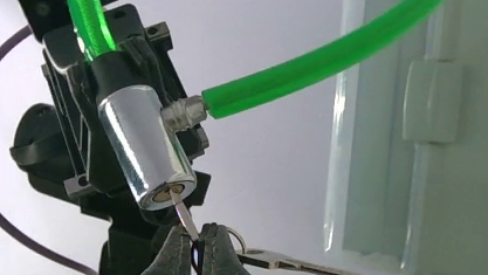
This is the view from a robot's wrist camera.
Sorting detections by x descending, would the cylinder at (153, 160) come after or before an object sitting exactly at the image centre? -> After.
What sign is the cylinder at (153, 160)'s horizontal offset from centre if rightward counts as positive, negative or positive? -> Negative.
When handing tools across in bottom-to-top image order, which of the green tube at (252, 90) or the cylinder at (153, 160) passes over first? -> The cylinder.
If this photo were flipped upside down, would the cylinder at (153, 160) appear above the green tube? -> Yes.
